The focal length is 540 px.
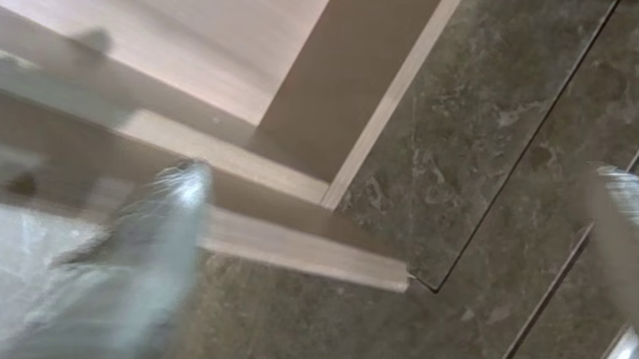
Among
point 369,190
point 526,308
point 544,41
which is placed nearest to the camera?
point 526,308

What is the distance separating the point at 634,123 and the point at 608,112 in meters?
0.022

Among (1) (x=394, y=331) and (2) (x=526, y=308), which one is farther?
(1) (x=394, y=331)

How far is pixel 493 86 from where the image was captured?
499 millimetres

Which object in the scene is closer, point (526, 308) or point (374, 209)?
point (526, 308)

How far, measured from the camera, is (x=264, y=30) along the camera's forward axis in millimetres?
488

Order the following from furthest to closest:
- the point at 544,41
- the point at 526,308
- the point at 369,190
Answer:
the point at 369,190, the point at 544,41, the point at 526,308

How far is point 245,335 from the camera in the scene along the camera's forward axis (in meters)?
0.596

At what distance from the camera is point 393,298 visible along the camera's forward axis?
0.497 m

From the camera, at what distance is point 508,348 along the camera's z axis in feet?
1.388

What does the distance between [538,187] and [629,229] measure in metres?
0.375

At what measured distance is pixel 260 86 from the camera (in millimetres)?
512

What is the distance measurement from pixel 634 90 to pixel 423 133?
187 millimetres

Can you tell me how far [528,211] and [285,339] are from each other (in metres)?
0.282

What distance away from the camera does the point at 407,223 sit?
512 millimetres

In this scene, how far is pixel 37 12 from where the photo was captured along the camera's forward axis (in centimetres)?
37.2

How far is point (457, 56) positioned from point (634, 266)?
0.463 meters

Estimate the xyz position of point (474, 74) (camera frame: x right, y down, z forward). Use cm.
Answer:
(14.9, -10.0, 51.4)

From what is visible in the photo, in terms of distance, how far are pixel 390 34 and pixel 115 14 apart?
0.697ft

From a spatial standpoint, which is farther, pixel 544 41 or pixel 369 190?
pixel 369 190

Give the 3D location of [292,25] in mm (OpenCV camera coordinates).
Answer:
(-24, -139, 499)

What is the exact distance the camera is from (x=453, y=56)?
532 mm

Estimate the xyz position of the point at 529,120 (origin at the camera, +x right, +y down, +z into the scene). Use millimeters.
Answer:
(187, -52, 469)
